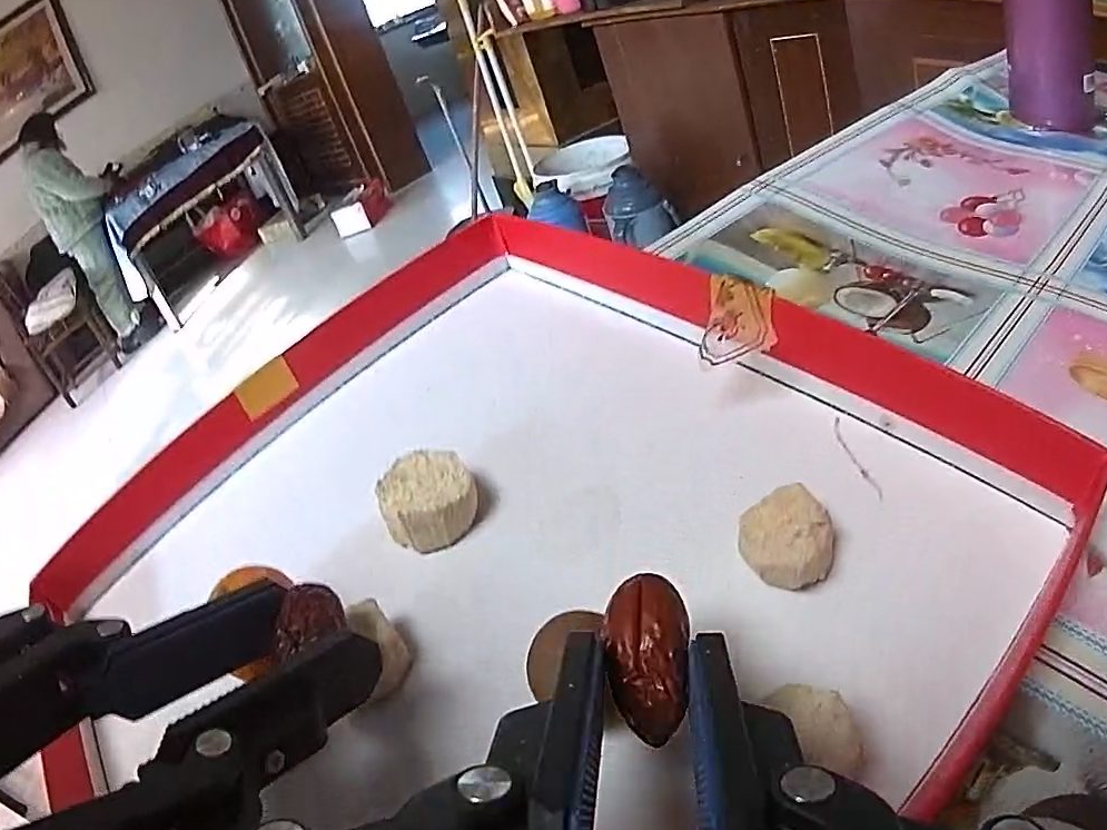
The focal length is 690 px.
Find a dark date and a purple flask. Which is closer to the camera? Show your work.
Dark date: pixel (649, 618), depth: about 12.1 cm
Purple flask: pixel (1063, 76), depth: about 31.3 cm
Comparison: 12.1 < 31.3
Closer to the camera: dark date
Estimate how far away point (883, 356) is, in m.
0.18
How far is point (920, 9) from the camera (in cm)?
98.2
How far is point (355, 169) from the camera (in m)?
3.26
